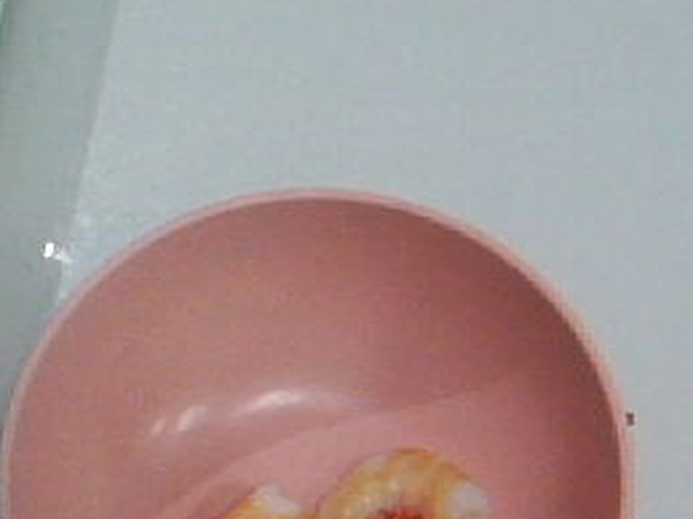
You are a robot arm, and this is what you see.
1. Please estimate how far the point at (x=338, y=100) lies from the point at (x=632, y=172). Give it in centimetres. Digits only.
8.9
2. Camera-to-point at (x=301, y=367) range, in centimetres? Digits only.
33.6
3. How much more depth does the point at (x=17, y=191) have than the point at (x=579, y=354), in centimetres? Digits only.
8.7
